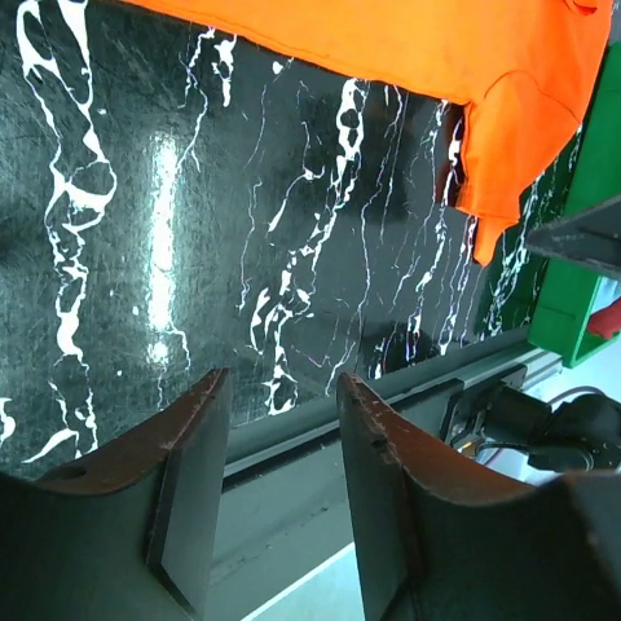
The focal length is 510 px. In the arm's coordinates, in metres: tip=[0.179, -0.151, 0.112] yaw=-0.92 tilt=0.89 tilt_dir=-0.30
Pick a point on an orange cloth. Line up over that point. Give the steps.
Orange cloth: at (516, 61)
Going straight down, the gripper lands at: (115, 291)
Error right in the image ≈ 0.331 m
Error up in the image ≈ 0.108 m
Image right, in the arm's axes = (cos(yaw), sin(yaw)) = (cos(-0.92), sin(-0.92)) = (0.606, -0.796)
Image up, in the arm's axes = (-sin(yaw), cos(yaw)) = (0.796, 0.606)
Move = error right × image right + error up × image up = 0.331 × (0.606, -0.796) + 0.108 × (0.796, 0.606) = (0.287, -0.198) m
Target = tip + move = (0.179, -0.151) + (0.287, -0.198) = (0.466, -0.349) m
Distance to move = √(0.287² + (-0.198)²) = 0.349 m
Lined up before moving (within 0.02 m)? 0.349 ≥ 0.02, so no
